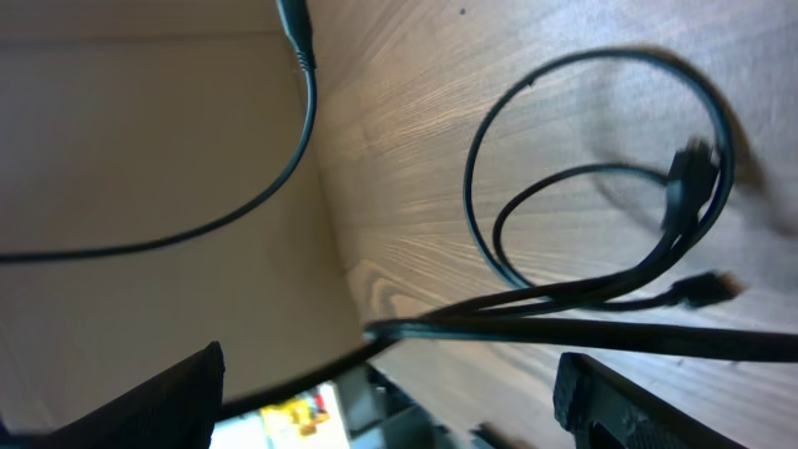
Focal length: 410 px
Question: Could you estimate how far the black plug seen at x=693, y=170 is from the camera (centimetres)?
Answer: 20.1

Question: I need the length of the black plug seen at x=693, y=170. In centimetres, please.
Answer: 4.8

